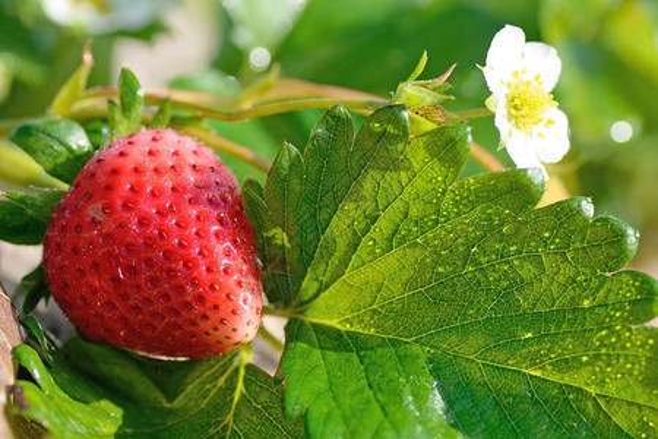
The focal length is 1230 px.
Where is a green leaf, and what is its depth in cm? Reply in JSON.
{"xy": [56, 145], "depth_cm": 21.0}
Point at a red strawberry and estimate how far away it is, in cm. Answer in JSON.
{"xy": [155, 249], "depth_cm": 19.5}
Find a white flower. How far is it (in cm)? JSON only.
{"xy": [525, 98], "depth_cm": 20.9}
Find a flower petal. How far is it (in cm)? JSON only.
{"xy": [553, 138], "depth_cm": 21.3}
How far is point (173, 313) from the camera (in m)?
0.197
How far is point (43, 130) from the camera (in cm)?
20.9
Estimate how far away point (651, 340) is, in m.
0.190
